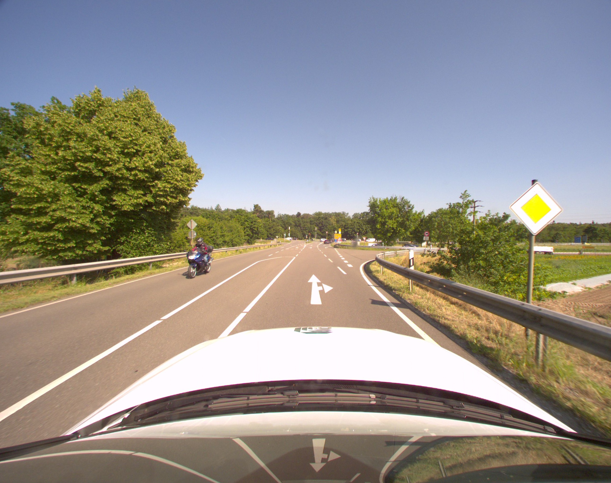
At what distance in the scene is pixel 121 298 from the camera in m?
6.22

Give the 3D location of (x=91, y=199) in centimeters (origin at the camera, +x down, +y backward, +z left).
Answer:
(-201, -1138, 1085)

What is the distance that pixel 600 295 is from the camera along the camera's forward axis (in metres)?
19.2

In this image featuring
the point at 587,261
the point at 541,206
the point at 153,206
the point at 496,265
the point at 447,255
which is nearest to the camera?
the point at 541,206

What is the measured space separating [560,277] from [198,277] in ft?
124

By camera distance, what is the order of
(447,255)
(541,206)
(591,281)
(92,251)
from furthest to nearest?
1. (591,281)
2. (92,251)
3. (447,255)
4. (541,206)

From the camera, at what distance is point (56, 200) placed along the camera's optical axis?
33.6ft

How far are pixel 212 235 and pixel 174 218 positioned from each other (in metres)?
24.0

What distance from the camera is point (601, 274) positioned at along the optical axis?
99.1 feet

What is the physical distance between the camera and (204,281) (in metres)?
8.80

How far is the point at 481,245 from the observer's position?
10.1 metres

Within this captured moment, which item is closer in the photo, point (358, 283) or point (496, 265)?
point (358, 283)

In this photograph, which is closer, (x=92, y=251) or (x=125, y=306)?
(x=125, y=306)

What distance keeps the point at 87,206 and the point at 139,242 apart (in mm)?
3043

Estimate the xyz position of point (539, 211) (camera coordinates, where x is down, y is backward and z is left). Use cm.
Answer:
(-44, -359, -361)

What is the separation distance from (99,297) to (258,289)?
14.0 feet

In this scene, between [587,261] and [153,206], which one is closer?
[153,206]

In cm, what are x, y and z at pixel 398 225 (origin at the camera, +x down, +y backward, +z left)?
(-246, -4006, -1547)

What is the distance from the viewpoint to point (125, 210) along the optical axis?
470 inches

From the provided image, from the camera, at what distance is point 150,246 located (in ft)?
47.3

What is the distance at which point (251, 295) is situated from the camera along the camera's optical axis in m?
6.44

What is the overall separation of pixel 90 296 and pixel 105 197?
25.6 ft

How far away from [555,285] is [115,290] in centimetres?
3214
